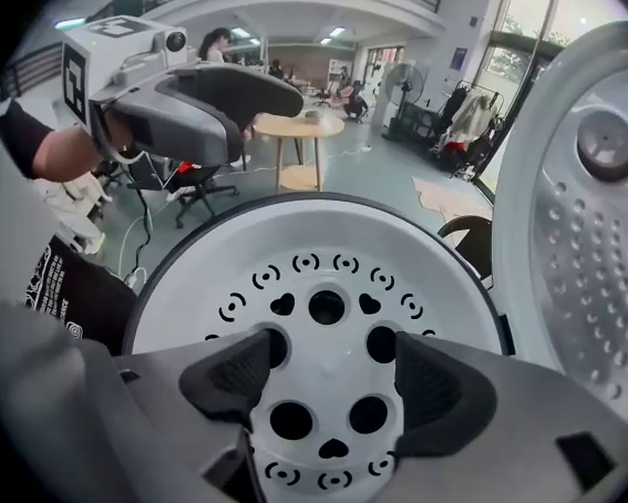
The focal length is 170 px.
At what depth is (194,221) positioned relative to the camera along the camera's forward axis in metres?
1.52

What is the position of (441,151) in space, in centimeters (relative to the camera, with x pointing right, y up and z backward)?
(240.0, 196.0, -242.2)

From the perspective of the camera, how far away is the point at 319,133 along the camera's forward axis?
93.2cm

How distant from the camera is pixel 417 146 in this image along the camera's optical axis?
3.02 m

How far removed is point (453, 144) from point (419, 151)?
848 millimetres

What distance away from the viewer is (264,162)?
2.10 meters

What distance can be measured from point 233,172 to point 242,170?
0.12 meters

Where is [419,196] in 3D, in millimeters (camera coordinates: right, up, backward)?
(1374, 734, -1911)

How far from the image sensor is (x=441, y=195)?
1.98 metres

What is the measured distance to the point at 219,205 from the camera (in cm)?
161.1

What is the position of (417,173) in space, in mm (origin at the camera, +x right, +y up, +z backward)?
(1645, 1283, -2289)

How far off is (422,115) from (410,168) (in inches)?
75.38

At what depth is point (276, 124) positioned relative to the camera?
1.01m

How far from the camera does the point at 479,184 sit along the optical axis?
7.193 ft

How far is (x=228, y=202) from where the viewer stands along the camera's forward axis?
64.61 inches
